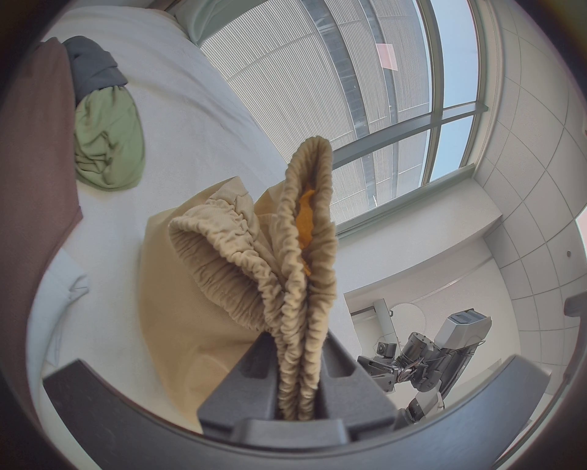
How far does the point at (308, 121) lie from the point of view of this shot (centimeters)?
roughly 108.4 cm

From where this photo was taken, how far away is the point at (393, 249) (centimeters)?
roughly 183.1 cm

whether the point at (361, 100) is farther from the viewer than the point at (158, 215)
Write 1 for yes and 0 for no.
1

From the camera, how far is the point at (326, 132) (centimeters)?
roughly 119.4 cm

Along the viewing direction, how far away is the point at (159, 143) (centimeters)?
roughly 17.7 cm

